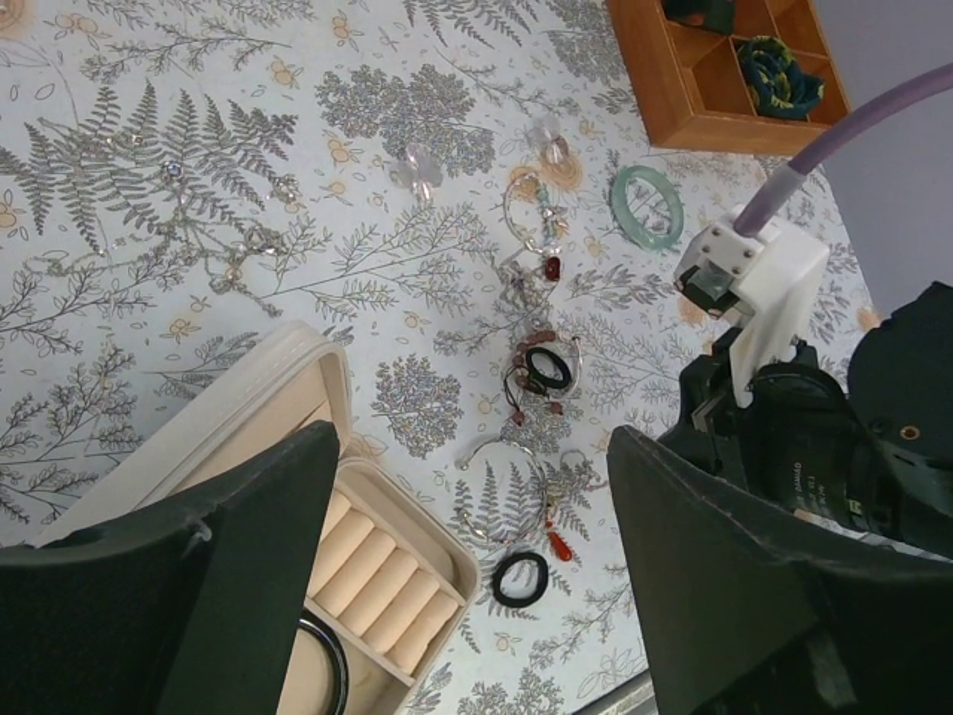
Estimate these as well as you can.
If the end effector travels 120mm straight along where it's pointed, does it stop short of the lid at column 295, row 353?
No
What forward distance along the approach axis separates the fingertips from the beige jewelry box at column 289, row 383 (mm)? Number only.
46
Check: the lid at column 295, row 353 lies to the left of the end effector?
Yes
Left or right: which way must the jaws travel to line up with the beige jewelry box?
left
